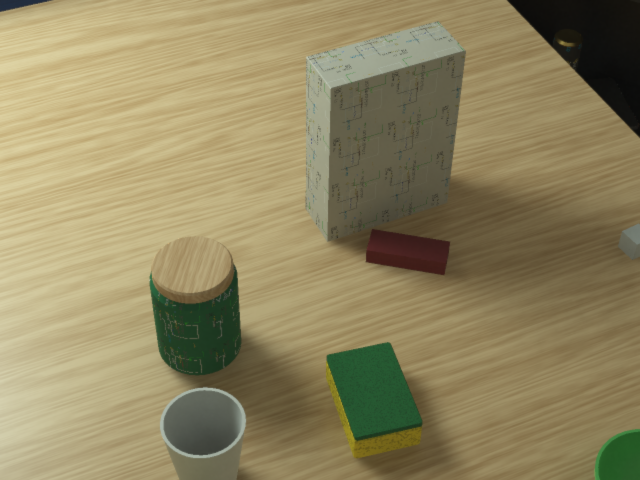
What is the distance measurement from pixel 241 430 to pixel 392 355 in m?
0.200

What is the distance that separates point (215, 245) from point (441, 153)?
311 mm

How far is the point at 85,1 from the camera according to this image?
1660 millimetres

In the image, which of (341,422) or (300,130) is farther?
(300,130)

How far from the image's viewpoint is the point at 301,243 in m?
1.320

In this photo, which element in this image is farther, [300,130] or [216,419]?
[300,130]

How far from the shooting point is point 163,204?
1.363 m

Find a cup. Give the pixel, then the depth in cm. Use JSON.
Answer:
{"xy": [204, 434], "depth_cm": 109.7}

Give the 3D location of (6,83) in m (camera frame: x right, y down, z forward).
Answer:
(-0.417, -0.208, 1.523)

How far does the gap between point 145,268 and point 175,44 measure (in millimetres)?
426

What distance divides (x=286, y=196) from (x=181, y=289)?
30.9 centimetres

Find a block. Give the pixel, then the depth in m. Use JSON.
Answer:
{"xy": [631, 241], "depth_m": 1.296}

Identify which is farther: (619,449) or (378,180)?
(378,180)

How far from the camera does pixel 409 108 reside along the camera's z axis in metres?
1.233

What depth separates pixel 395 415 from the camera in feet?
3.631

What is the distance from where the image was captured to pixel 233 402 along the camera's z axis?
105.5 centimetres

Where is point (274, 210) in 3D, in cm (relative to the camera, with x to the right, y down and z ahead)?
(-5.4, -3.5, 135.8)

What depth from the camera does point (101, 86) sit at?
1.521 metres

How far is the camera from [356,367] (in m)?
1.148
